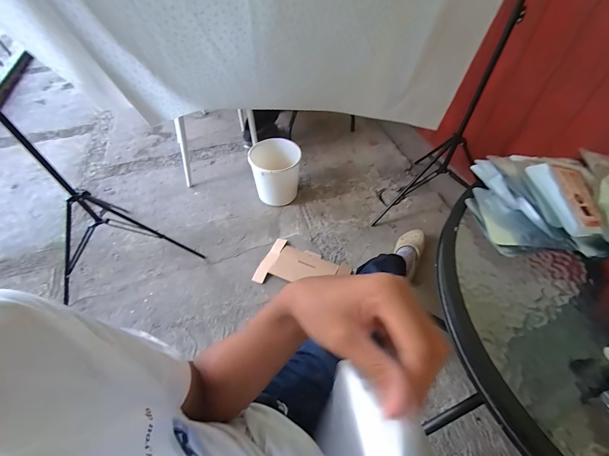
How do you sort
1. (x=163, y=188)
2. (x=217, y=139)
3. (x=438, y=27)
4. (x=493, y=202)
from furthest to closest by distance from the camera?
(x=217, y=139) > (x=163, y=188) > (x=438, y=27) > (x=493, y=202)

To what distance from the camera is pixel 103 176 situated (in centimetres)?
149.1

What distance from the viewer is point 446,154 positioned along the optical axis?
123.8 cm

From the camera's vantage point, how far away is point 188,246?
1.243 m

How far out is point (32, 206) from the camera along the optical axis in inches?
54.97

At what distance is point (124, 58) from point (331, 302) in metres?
0.913

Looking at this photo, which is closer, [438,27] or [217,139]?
[438,27]

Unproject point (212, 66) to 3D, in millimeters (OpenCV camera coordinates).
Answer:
(-274, -480, 854)

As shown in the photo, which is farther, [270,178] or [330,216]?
[330,216]

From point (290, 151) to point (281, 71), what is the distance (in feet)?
1.384

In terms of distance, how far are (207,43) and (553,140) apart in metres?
1.299

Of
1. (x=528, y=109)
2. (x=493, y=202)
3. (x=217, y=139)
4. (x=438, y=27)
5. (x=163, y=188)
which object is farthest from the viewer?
(x=217, y=139)

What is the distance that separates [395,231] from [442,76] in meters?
0.637

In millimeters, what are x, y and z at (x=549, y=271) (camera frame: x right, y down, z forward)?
(356, 63, 419)

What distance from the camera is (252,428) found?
367 mm

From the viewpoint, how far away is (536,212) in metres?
0.426

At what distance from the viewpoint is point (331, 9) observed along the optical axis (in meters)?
0.811

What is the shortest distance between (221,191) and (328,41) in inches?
33.74

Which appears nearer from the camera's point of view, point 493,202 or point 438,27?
point 493,202

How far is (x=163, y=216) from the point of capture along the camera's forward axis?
133.3cm

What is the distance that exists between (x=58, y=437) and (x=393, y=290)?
23.0cm

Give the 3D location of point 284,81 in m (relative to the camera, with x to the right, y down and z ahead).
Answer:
(-0.070, -0.505, 0.992)

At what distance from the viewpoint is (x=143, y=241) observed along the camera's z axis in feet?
4.148
